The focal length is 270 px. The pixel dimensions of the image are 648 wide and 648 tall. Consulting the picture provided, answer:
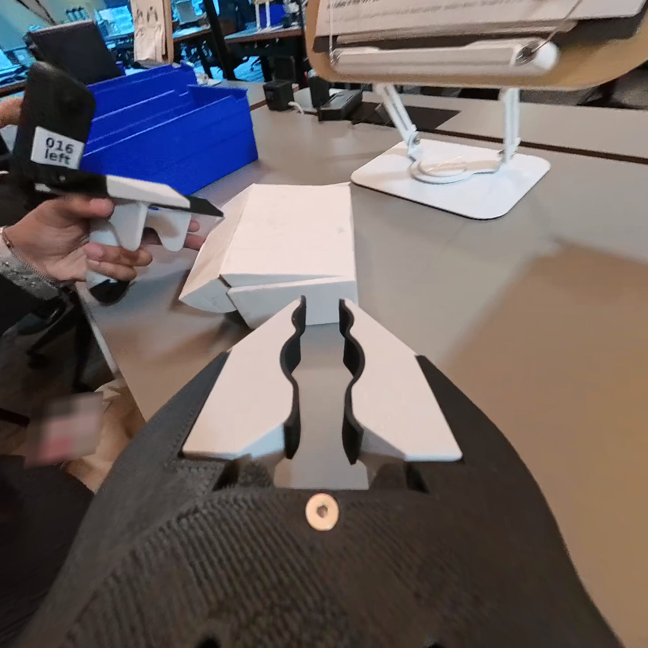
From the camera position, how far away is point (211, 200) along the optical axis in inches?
17.63

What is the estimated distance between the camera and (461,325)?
230 millimetres

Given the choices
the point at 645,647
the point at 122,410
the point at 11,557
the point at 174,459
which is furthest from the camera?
the point at 122,410

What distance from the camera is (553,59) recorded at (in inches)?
7.70

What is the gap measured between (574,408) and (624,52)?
0.235m

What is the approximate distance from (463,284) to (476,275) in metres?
0.018

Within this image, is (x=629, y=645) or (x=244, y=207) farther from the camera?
(x=244, y=207)

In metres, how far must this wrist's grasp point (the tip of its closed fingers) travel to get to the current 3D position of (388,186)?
0.308

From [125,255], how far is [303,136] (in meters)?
0.468

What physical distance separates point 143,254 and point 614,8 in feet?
1.348

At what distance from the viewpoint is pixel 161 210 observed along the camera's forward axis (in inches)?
11.33

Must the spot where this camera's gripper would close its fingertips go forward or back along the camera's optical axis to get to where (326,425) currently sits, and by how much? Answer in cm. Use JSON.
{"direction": "forward", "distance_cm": 4.3}

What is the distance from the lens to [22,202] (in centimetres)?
73.1

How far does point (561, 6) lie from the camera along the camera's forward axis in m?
0.184

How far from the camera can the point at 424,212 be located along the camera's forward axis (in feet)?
1.111

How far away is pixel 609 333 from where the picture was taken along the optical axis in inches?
8.07

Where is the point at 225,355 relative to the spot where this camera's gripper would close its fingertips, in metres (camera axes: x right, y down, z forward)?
(-0.034, 0.025, -0.059)

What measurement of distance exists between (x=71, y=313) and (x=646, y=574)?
1732 mm

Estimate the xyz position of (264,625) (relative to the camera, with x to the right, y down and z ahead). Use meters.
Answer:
(-0.008, 0.042, 0.038)

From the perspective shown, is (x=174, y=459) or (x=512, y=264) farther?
(x=512, y=264)

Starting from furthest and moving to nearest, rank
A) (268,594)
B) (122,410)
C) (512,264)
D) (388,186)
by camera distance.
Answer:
(388,186)
(122,410)
(512,264)
(268,594)

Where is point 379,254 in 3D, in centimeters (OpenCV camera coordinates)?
(6.2, -7.7, 30.2)

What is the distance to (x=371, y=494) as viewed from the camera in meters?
0.053

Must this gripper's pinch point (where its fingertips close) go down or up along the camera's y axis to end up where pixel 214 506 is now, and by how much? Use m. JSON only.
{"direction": "down", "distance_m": 0.048}

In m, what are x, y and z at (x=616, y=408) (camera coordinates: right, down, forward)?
(0.187, 0.054, 0.173)

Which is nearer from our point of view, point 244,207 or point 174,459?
point 174,459

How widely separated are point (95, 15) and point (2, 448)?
20.786 ft
